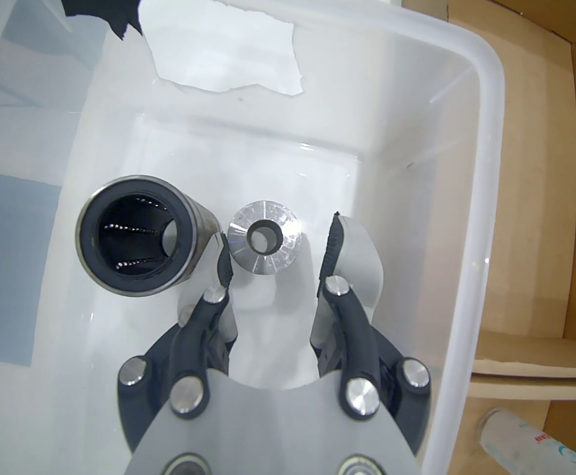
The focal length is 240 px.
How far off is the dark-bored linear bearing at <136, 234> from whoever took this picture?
12.4cm
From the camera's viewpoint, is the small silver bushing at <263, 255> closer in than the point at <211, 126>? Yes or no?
yes
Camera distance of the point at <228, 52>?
10.4cm
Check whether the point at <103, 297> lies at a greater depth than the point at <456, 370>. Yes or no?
yes
